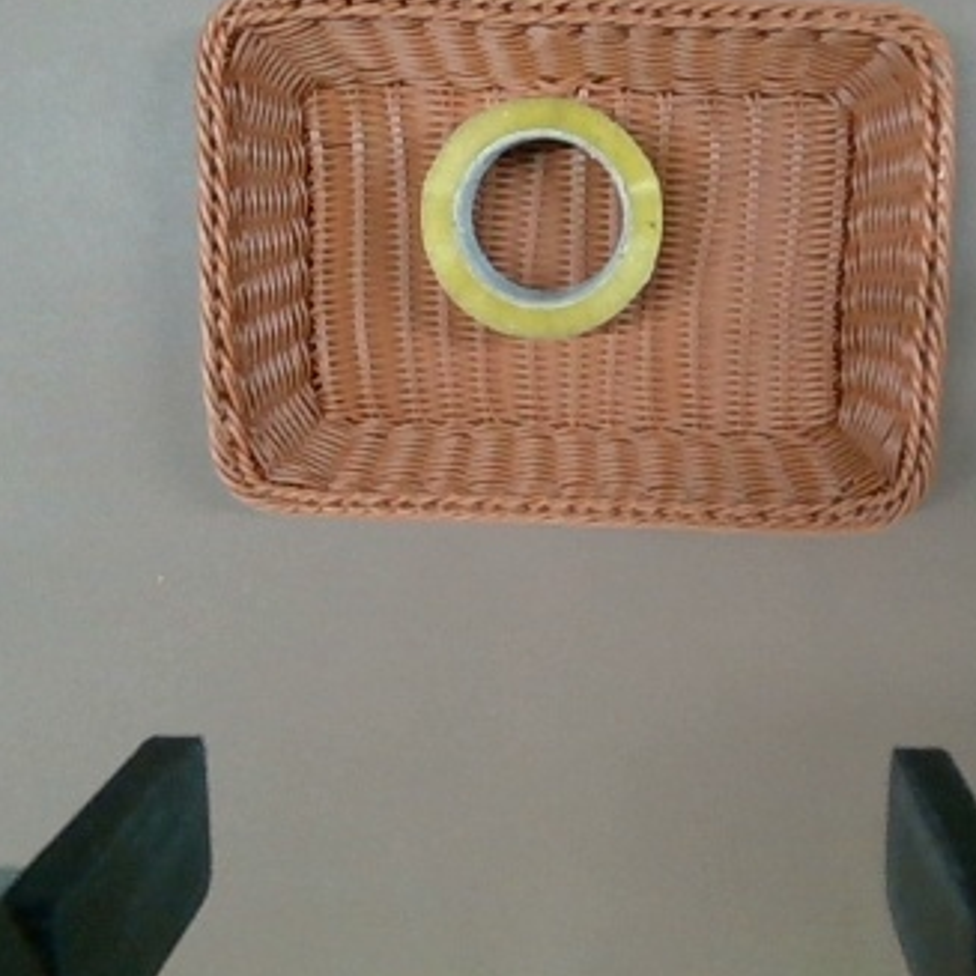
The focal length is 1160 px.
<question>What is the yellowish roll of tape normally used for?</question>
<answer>sticking or sealing things</answer>
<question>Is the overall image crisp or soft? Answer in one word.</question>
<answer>soft</answer>
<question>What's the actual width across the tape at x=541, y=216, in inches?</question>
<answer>4.4 inches</answer>
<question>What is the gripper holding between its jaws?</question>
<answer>nothing</answer>
